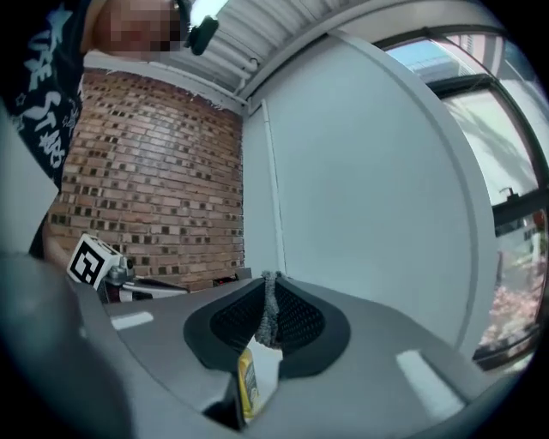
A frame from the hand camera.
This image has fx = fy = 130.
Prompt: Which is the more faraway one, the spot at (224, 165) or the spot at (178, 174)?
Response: The spot at (224, 165), it's more distant.

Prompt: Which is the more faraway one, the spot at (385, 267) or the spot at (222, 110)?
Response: The spot at (222, 110), it's more distant.

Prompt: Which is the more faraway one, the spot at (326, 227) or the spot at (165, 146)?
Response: The spot at (165, 146), it's more distant.

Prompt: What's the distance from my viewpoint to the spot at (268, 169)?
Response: It's about 85.5 centimetres away.

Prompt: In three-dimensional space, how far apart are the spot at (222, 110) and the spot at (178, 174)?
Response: Roughly 86.3 centimetres.

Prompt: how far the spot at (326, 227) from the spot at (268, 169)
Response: About 54.8 centimetres, straight-line.

